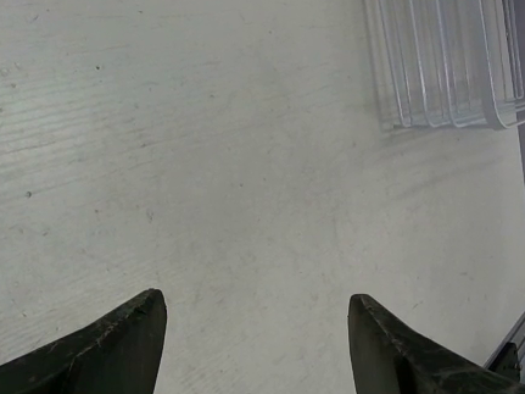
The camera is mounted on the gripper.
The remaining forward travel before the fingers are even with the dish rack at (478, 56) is 25.6 centimetres.
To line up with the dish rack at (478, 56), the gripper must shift right.
